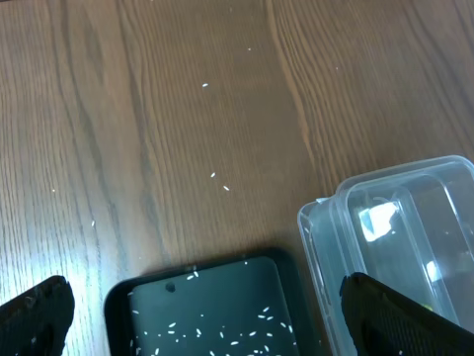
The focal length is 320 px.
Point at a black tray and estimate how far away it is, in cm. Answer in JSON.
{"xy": [181, 311], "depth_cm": 32.7}
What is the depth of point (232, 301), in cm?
33.3
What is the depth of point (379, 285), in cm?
8.2
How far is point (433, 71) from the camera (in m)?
0.414
